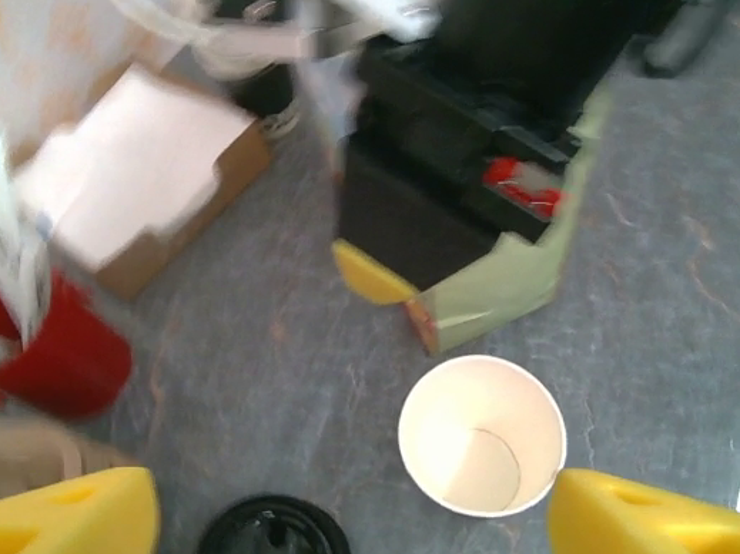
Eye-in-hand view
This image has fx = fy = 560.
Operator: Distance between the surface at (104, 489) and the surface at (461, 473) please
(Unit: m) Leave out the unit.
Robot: 0.348
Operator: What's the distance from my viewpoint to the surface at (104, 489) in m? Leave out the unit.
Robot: 0.078
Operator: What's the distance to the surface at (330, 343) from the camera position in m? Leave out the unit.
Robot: 0.464
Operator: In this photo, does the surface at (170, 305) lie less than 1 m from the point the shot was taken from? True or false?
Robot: true
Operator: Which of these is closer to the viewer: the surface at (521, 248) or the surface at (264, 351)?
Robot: surface at (521, 248)
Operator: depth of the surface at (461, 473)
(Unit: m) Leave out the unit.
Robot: 0.393
